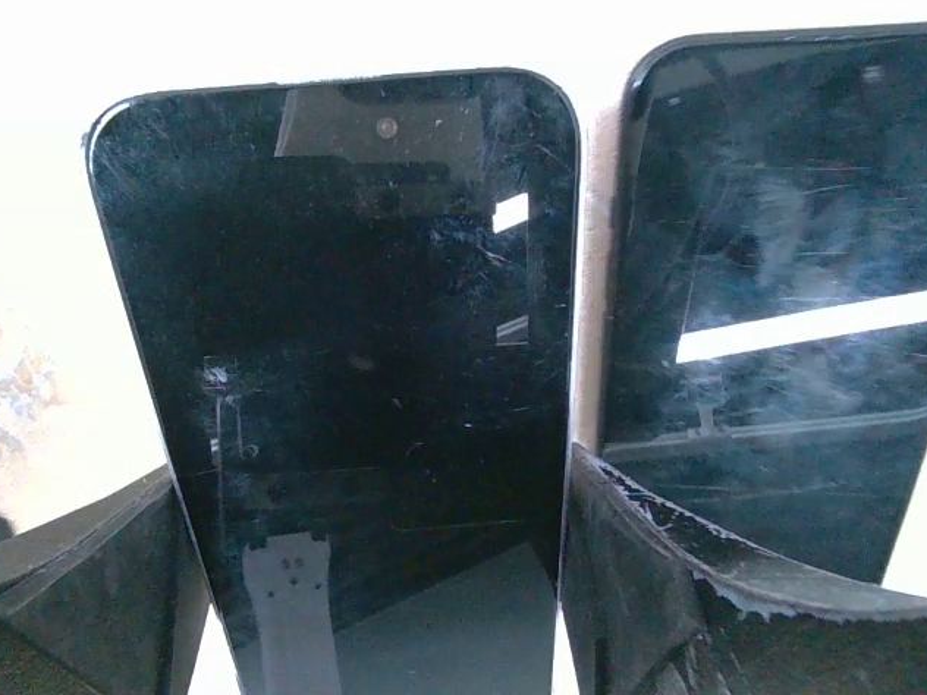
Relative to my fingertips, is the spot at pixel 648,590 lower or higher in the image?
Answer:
Lower.
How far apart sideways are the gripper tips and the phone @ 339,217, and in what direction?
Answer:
0.5 cm left.
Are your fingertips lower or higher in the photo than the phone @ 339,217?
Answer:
Lower.
